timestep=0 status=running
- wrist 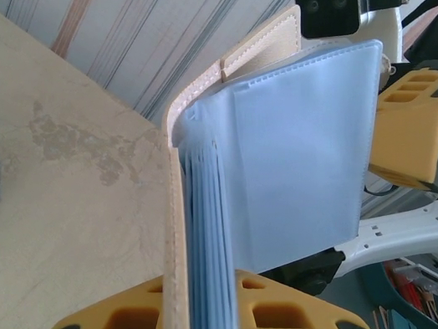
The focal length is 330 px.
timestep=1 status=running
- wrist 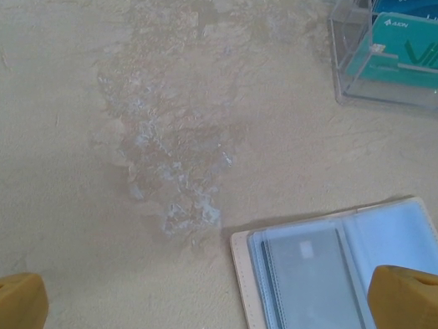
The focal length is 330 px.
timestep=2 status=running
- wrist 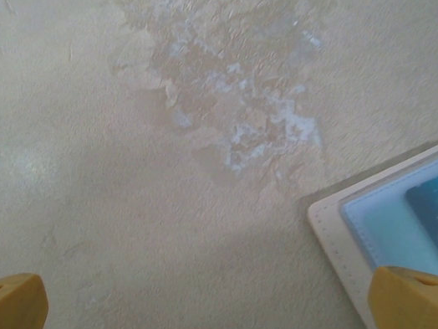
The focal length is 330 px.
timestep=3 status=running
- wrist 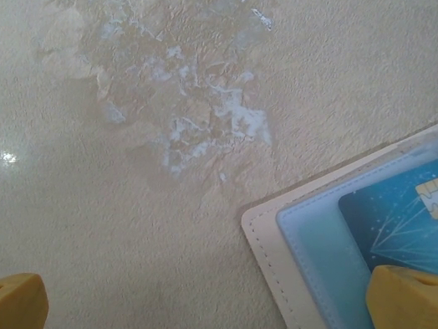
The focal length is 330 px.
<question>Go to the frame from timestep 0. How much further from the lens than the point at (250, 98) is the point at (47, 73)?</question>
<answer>17.0 in</answer>
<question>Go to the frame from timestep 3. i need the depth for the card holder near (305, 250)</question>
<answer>4.3 in</answer>
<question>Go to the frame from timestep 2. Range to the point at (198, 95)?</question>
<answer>6.1 in</answer>
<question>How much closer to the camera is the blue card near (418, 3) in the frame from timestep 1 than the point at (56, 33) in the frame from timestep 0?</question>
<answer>14.8 in</answer>
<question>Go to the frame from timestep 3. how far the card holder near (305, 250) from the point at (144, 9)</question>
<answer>4.6 in</answer>
